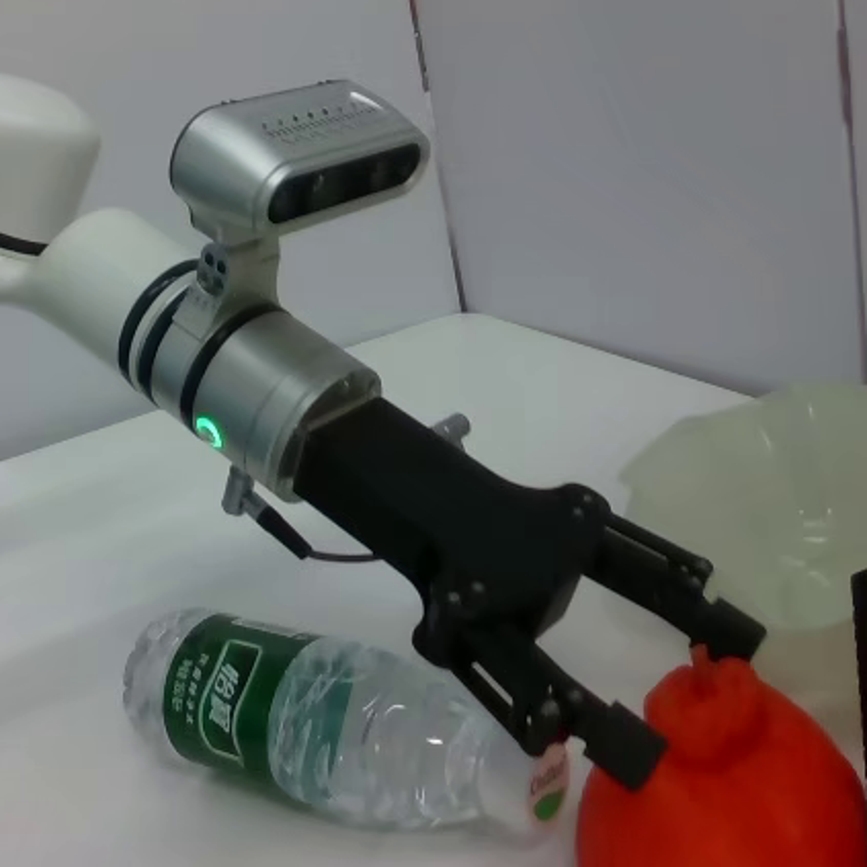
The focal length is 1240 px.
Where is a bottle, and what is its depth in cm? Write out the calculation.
Position in the image: (326, 724)
Endpoints: (312, 813), (355, 642)
Size in the image = √((355 - 312)² + (813 - 642)²) = 176 px
Actual size ≈ 6.3 cm
Distance from the camera = focal length · actual size / size in the image = 1240 · 6.3 / 176 = 44.4 cm
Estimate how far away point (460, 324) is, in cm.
101.3
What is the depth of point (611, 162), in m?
0.809
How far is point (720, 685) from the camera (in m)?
0.377
